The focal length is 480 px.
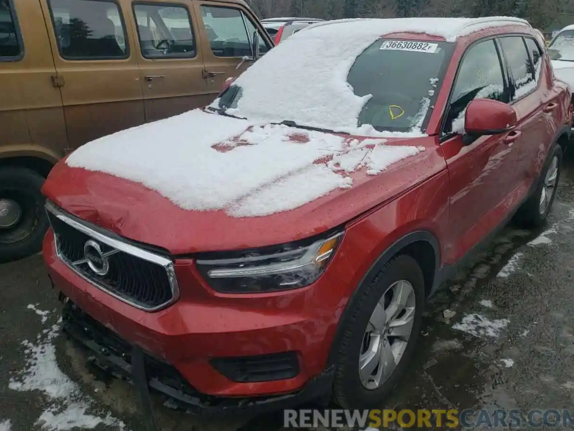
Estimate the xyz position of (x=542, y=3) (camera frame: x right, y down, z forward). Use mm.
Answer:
(24274, -20094, 45530)

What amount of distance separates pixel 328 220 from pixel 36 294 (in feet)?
8.70

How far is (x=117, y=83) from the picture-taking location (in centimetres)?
458

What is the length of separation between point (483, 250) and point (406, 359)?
198 cm

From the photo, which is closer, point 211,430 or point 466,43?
point 211,430

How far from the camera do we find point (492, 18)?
3607 mm

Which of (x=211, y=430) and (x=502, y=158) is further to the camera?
(x=502, y=158)

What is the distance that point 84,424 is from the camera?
95.1 inches

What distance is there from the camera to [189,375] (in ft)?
6.34

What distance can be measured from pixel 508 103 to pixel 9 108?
379 cm

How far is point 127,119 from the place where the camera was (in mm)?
4697

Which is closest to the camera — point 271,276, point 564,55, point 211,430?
point 271,276

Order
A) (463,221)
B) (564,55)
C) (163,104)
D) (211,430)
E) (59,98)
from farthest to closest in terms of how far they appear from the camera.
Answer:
(564,55), (163,104), (59,98), (463,221), (211,430)

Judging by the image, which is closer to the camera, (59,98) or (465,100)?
(465,100)

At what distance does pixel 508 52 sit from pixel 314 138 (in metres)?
1.95

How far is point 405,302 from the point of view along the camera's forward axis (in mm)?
2487

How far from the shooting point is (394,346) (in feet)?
8.28

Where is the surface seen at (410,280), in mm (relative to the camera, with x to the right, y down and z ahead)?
(627, 327, 2438)

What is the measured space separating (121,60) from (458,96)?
127 inches

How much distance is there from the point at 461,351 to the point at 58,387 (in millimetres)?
2332

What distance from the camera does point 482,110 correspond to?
2.63m

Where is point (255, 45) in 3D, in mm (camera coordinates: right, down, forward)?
(-381, -2084, 5934)

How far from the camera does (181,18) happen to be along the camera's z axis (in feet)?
17.0
